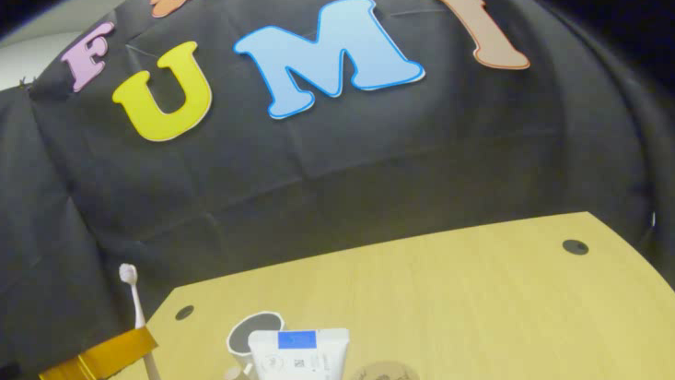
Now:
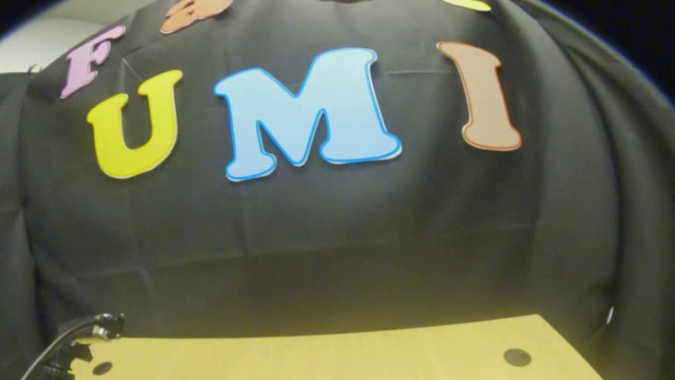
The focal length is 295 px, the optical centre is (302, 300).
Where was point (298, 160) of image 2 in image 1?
[334, 91]
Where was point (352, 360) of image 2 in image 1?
[424, 262]
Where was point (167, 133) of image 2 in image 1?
[201, 92]
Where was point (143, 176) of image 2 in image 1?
[188, 133]
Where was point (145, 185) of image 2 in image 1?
[192, 141]
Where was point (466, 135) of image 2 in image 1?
[478, 58]
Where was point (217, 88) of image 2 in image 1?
[237, 47]
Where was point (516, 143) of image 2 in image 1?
[525, 63]
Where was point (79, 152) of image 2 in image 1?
[115, 129]
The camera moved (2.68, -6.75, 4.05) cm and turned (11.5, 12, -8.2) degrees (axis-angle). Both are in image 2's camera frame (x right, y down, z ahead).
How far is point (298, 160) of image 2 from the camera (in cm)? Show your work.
Match in image 1: (334, 91)
Lens distortion: too large to triangulate
Depth ≈ 49.9 cm
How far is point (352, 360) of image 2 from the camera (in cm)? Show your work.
Match in image 1: (424, 262)
Lens distortion: too large to triangulate
Depth ≈ 50.1 cm
